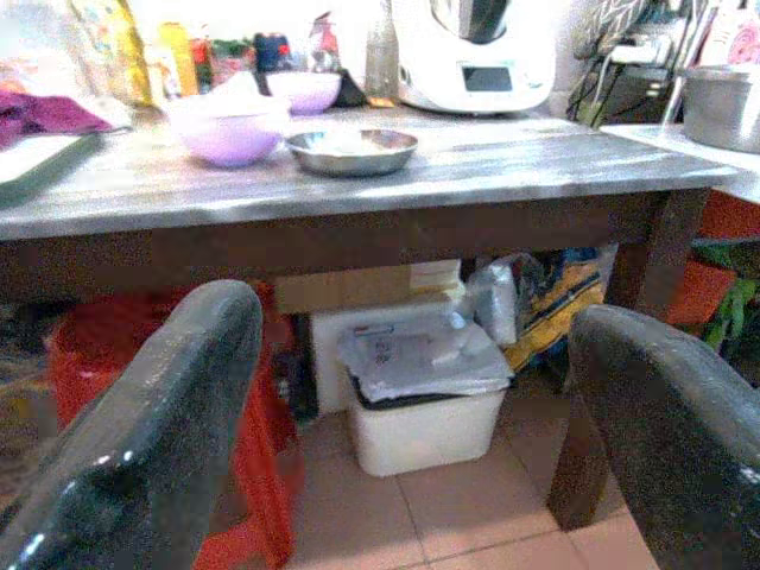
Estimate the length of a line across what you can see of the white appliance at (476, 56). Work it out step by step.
True size ≈ 29.1 cm
Edges: (399, 56), (555, 56)
Size in pixels = 555 − 399 = 156 px
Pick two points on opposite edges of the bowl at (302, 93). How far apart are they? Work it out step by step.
True size ≈ 12.2 cm
Edges: (271, 93), (337, 93)
Size in pixels = 337 − 271 = 66 px
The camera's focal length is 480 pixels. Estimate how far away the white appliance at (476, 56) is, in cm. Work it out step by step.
Distance = focal length × true size ÷ size in pixels = 480 × 29.1 ÷ 156 = 89.5 cm
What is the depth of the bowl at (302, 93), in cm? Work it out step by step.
Distance = focal length × true size ÷ size in pixels = 480 × 12.2 ÷ 66 = 88.7 cm
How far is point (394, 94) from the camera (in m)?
1.06
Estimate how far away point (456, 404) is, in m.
0.95
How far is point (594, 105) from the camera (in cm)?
109.1
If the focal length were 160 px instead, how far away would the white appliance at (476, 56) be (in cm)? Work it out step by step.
Distance = focal length × true size ÷ size in pixels = 160 × 29.1 ÷ 156 = 29.8 cm
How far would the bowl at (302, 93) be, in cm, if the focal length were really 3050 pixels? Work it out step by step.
Distance = focal length × true size ÷ size in pixels = 3050 × 12.2 ÷ 66 = 563.8 cm
